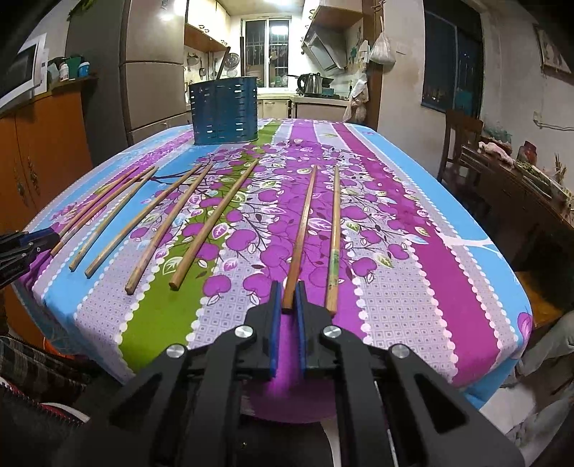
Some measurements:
From the camera's viewpoint, the farther of the point at (318,169) and the point at (203,295) is the point at (318,169).
In this image, the depth of the point at (178,194) is roughly 239 mm.
The camera sees the point at (390,118) at a depth of 1300 mm.
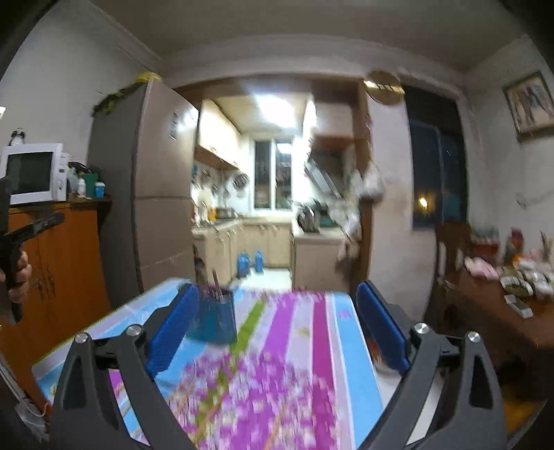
From the camera's viewpoint, the farther of the point at (280,169) and the point at (374,162) is the point at (280,169).
In this image, the depth of the point at (276,126) is roughly 3276 mm.
The camera sees the point at (318,153) at a depth of 2321 mm.
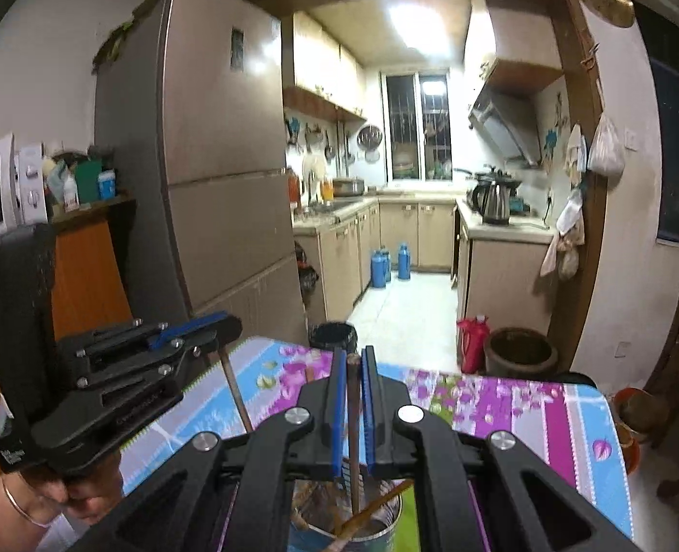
From the camera's viewpoint, the farther of the point at (325,299) and the point at (453,164) is the point at (453,164).
In this image, the depth of the point at (537,141) is roughly 1521 mm.
The camera sees the point at (514,401) at a depth of 404 mm.
